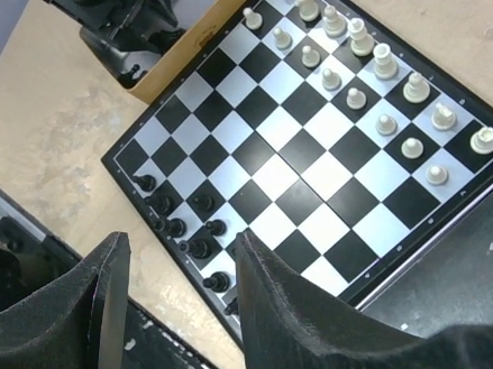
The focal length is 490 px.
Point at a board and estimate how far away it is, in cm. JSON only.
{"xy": [248, 139], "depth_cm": 45.8}
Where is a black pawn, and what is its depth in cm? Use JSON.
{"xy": [218, 282], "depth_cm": 43.7}
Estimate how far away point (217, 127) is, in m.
0.476
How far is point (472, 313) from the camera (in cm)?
36.6
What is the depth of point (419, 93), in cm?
38.8
